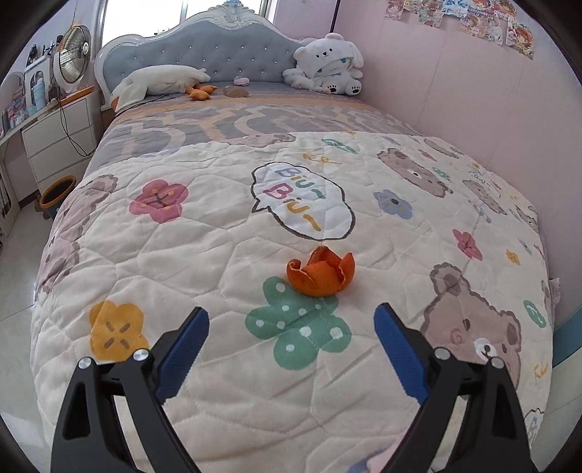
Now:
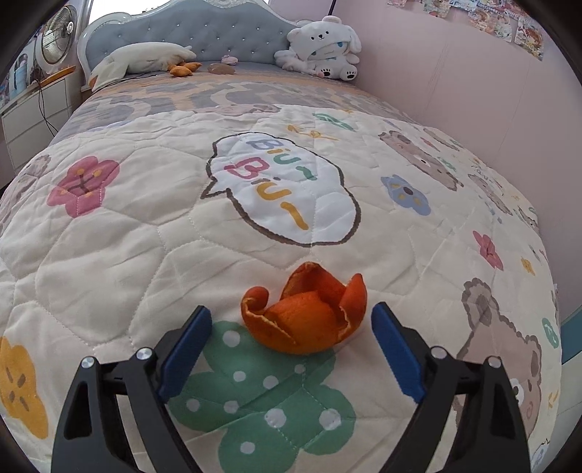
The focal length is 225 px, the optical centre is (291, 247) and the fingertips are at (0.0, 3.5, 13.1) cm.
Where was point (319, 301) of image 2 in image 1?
[328, 265]
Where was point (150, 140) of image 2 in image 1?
[204, 169]
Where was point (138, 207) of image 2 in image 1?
[210, 217]
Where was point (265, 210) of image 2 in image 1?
[293, 219]
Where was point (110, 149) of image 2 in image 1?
[174, 175]
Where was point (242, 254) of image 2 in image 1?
[282, 245]
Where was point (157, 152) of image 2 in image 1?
[213, 179]
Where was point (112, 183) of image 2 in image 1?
[185, 201]
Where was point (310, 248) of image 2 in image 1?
[322, 242]
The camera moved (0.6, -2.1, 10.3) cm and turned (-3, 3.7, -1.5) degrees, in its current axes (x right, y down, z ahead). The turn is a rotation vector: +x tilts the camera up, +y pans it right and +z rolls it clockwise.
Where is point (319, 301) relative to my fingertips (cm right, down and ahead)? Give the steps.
Match in image 1: (328, 265)
Lens distortion: small
Corrected for the turn = (328, 265) rotated by (3, -3.7, 1.5) degrees = (313, 254)
Shift in y = 254 − 301 = -47 px
Pixels from centre = 254 − 247 = 7 px
Depth = (focal length × move down − pixels from centre × move ahead) / shift = (225 × (-2.1) − 7 × 10.3) / (-47) = (-472.5 − 72.1) / (-47) = -544.6 / (-47) = 11.6 cm
Right of the camera = (x − centre x) × depth / focal length = (319 − 291) × 11.6 / 225 = 1.4 cm
Down from the camera = (y − centre y) × depth / focal length = (301 − 247) × 11.6 / 225 = 2.8 cm
From the fingertips = (right, down, depth) − fingertips = (1.4, 2.8, 11.6) − (0.0, 3.5, 13.1) = (1.4, -0.7, -1.5) cm
Between the fingers? yes
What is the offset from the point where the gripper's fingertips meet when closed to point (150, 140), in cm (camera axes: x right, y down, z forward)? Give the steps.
Match in image 1: (204, 169)
Lens distortion: too large to triangulate
Depth by eye ≈ 20.0 cm
Right of the camera ≈ -16.3 cm
Down from the camera ≈ -12.5 cm
From the fingertips = (right, down, depth) − fingertips = (-16.3, -12.5, 20.0) − (0.0, 3.5, 13.1) = (-16.3, -16.0, 6.9) cm
Between the fingers? no
